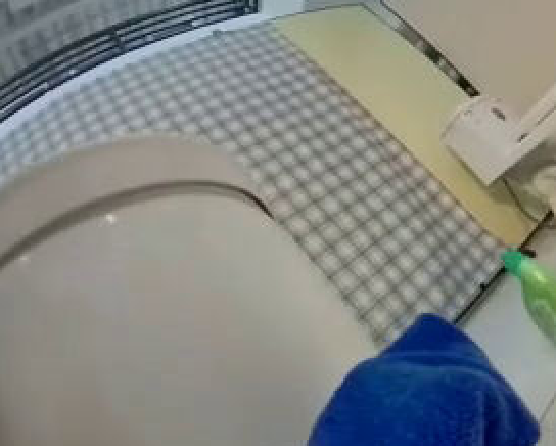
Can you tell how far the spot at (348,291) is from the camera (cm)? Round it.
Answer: approx. 91cm
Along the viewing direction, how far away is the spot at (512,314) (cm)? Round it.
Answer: approx. 67cm
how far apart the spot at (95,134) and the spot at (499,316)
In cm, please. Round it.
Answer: approx. 154cm
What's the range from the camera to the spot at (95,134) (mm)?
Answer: approx. 1168mm
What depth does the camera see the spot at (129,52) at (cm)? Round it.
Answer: approx. 144cm
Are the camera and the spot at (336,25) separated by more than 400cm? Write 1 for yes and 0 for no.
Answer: 0
